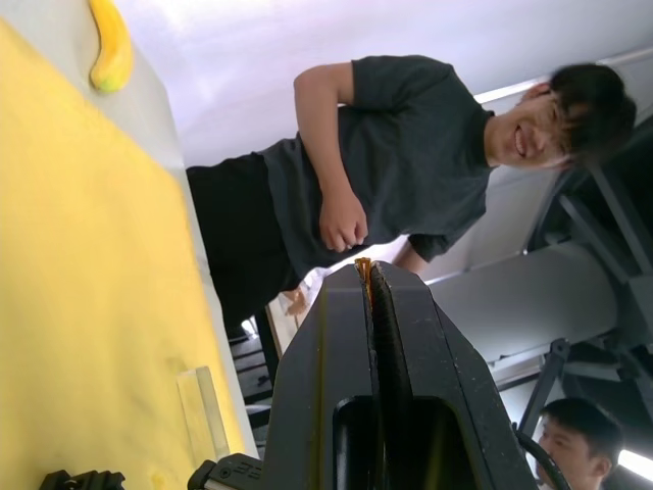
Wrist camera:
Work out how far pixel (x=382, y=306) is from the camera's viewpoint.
around 8.1 centimeters
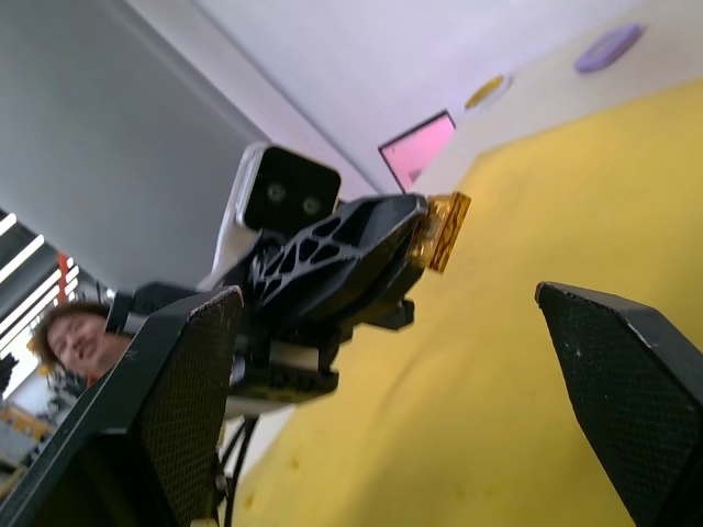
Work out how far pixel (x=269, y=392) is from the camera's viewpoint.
around 14.1 centimeters
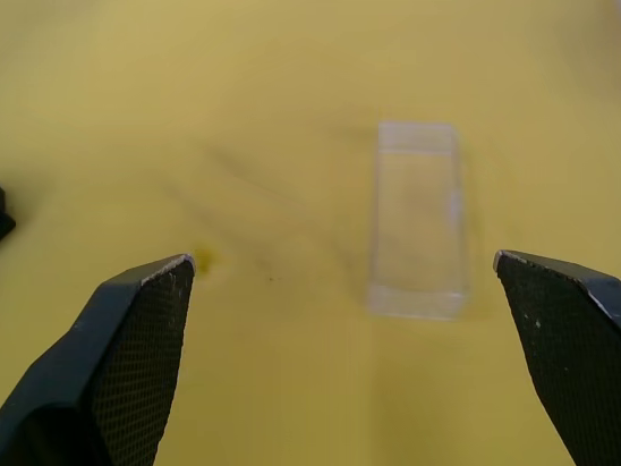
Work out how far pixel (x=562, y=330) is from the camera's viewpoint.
around 7.8 centimeters
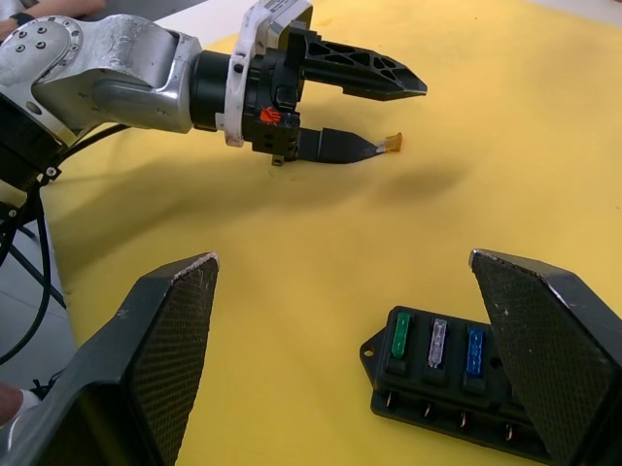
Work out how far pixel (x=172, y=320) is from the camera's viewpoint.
around 7.1 centimeters
